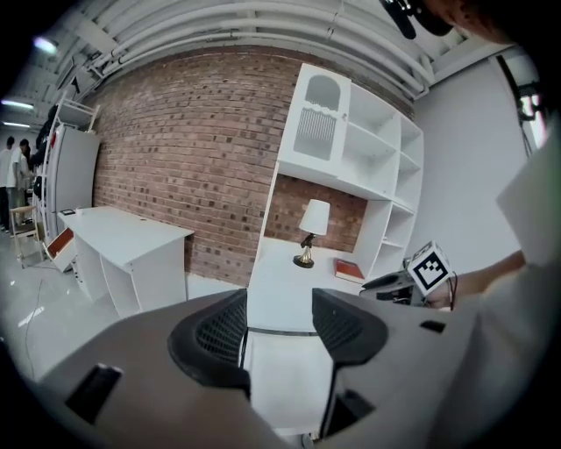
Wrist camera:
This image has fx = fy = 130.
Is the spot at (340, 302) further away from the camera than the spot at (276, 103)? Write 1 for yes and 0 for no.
0
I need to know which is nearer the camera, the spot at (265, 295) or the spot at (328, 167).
spot at (265, 295)
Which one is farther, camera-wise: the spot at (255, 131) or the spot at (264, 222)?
spot at (255, 131)
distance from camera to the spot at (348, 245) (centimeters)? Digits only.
101.6
